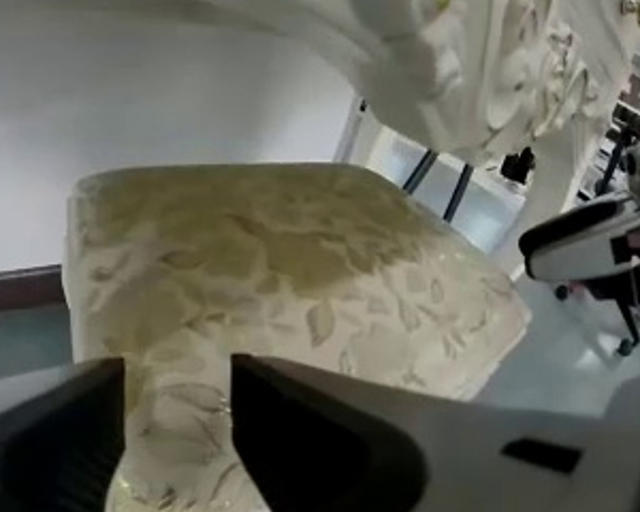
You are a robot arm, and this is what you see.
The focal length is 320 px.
Comparing the surface at 365,137 with the surface at 139,45, the object at greater depth is the surface at 365,137.
The surface at 385,139 lies at roughly 704 mm from the camera.
The surface at 48,218 lies at roughly 381 mm from the camera.
Relative to the camera, the surface at 214,56 sits at a depth of 417 mm.
Along the camera's viewing axis, the surface at 135,56 is 332 mm out.
The surface at 124,54 appears at a camera distance of 320 mm.
